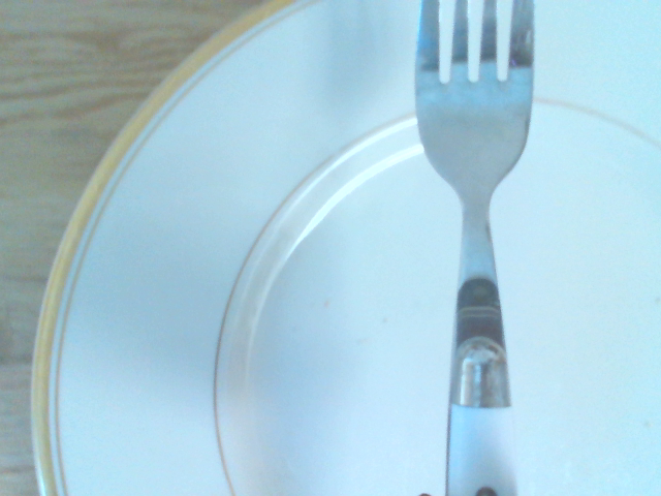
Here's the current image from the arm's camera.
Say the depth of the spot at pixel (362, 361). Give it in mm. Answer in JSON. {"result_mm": 182}
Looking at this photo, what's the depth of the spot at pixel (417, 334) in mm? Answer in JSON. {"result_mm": 184}
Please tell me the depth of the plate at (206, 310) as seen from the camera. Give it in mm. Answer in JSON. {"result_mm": 174}
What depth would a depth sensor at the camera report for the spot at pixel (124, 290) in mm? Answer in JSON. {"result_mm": 169}
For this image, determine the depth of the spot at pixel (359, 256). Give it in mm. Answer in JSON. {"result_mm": 182}
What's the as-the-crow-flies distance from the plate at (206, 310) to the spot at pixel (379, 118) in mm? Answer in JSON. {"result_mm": 73}
